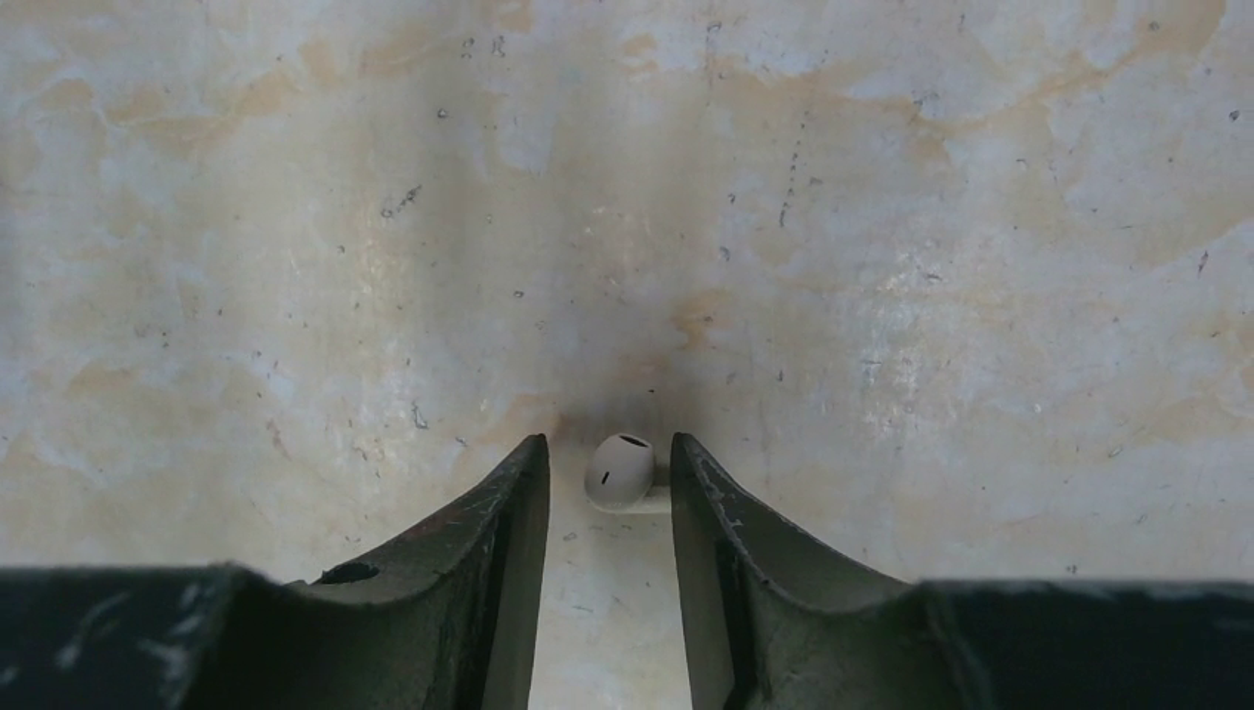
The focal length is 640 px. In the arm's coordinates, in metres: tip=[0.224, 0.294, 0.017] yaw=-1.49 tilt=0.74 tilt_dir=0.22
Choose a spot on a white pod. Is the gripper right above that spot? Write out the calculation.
White pod: at (615, 477)
Spot straight below the gripper: (610, 447)
Offset right in the image ≈ 0.002 m
Offset up in the image ≈ -0.006 m
Image right, in the arm's axes = (cos(yaw), sin(yaw)) = (cos(-1.49), sin(-1.49)) = (0.081, -0.997)
Image up, in the arm's axes = (-sin(yaw), cos(yaw)) = (0.997, 0.081)
Move = offset right × image right + offset up × image up = 0.002 × (0.081, -0.997) + (-0.006) × (0.997, 0.081) = (-0.006, -0.002) m
New position = tip + move = (0.224, 0.294) + (-0.006, -0.002) = (0.218, 0.292) m
Distance to move = √((-0.006)² + (-0.002)²) = 0.006 m
Lined up (within 0.02 m)? 0.006 < 0.02, so yes
